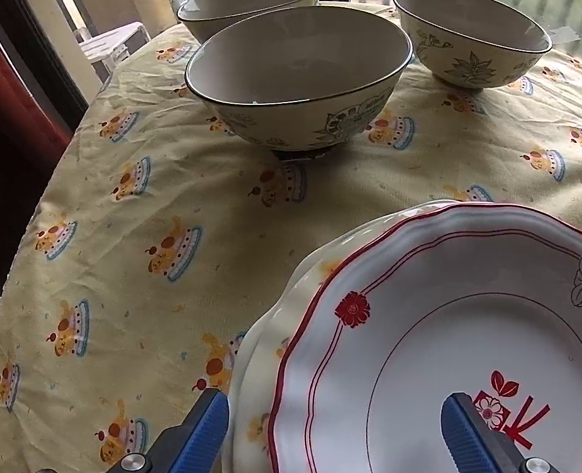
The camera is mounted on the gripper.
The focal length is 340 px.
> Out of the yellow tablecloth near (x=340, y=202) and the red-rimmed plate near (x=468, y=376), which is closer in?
the red-rimmed plate
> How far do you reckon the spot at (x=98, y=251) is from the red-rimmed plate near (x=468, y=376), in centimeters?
about 23.4 centimeters
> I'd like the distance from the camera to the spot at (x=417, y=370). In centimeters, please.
about 12.2 centimeters
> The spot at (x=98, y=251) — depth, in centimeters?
about 21.3 centimeters
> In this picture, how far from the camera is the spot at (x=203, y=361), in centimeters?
about 16.4 centimeters
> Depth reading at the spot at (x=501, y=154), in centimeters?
about 20.6 centimeters
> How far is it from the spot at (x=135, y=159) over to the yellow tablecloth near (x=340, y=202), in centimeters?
about 16.9 centimeters
